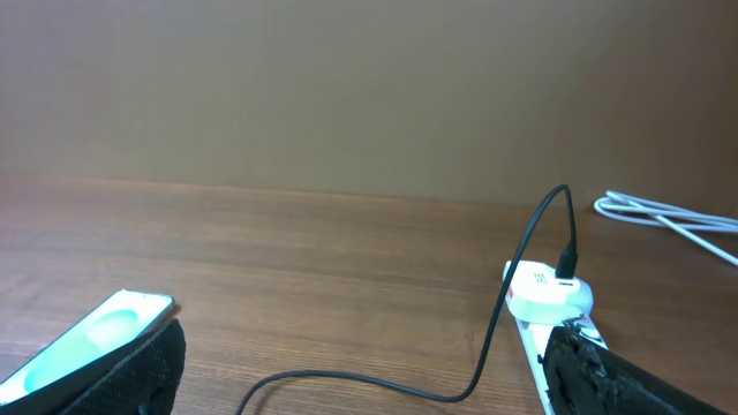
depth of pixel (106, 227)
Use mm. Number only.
524
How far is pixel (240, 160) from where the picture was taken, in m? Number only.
0.648
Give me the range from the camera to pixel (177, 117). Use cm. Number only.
62.4
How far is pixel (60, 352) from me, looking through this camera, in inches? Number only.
12.4
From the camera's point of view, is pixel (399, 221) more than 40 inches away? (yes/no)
no
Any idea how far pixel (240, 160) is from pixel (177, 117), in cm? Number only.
12.4
